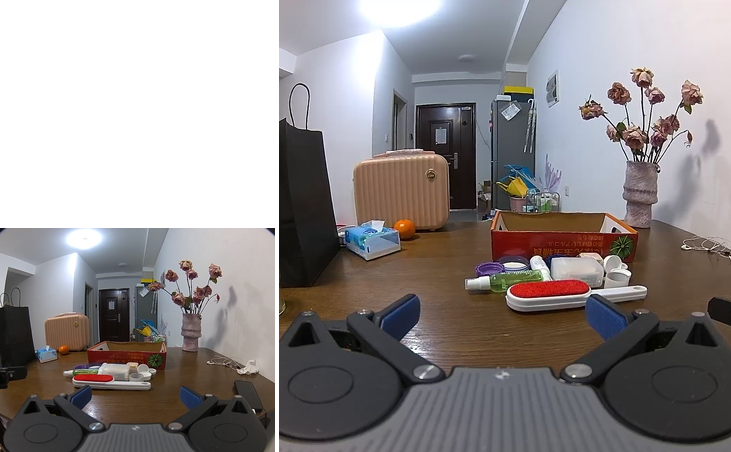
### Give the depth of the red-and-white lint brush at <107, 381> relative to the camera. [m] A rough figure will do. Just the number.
0.35

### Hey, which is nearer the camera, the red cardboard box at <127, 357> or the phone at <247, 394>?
phone

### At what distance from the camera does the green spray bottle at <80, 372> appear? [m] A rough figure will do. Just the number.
0.41

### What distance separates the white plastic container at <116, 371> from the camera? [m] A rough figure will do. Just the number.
0.41

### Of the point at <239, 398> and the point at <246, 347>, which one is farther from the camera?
point at <246, 347>

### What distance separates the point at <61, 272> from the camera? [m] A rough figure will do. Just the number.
2.63

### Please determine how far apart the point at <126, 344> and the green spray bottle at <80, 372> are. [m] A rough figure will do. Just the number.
0.36

